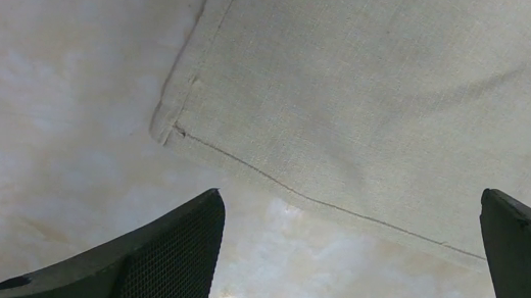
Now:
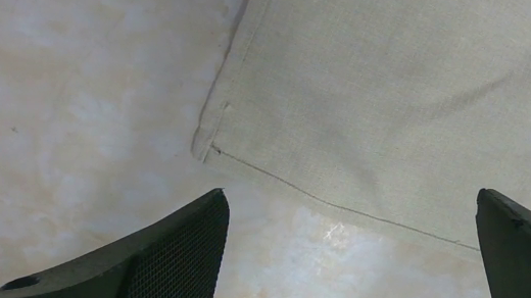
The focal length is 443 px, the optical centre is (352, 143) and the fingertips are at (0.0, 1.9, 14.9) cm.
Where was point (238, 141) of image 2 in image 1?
[207, 122]
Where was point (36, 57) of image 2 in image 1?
out of view
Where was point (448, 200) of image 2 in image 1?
[439, 199]
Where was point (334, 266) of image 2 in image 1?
[308, 264]
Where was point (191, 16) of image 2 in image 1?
out of view
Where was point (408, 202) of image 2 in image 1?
[396, 200]
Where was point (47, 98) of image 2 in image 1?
out of view
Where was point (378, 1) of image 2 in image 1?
out of view
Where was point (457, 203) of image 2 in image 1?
[448, 203]
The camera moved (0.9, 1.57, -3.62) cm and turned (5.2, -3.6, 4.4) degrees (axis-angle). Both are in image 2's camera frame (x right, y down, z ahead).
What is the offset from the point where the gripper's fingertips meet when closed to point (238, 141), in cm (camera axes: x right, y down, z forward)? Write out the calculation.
Match in image 1: (207, 122)
Lens distortion: small
Corrected for the turn = (207, 122) rotated by (-5.2, 3.6, -4.4) degrees = (237, 172)
Shift in y = 172 − 141 = 31 px
Pixels from centre = 172 − 143 = 29 px
Depth = (focal length × move down − pixels from centre × move ahead) ÷ shift = (443 × 1.57 − 29 × (-3.62)) ÷ 31 = (695.51 − (-104.98)) ÷ 31 = 800.49 ÷ 31 = 25.8 cm
Right of the camera = (x − centre x) × depth ÷ focal length = (238 − 352) × 25.8 ÷ 443 = -6.6 cm
Down from the camera = (y − centre y) × depth ÷ focal length = (141 − 143) × 25.8 ÷ 443 = -0.1 cm
Offset = (right, down, depth) − fingertips = (-6.6, -0.1, 25.8) − (0.0, 1.9, 14.9) = (-6.6, -2.0, 10.9) cm
Is that point where the fingertips would close? no
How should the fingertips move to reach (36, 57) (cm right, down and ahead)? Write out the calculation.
Match in image 1: out of view, so can't triangulate
Depth ≈ 22.0 cm
Right of the camera ≈ -15.9 cm
Down from the camera ≈ -4.4 cm
Offset = (right, down, depth) − fingertips = (-15.9, -4.4, 22.0) − (0.0, 1.9, 14.9) = (-15.9, -6.3, 7.1) cm
Is that point where the fingertips would close? no
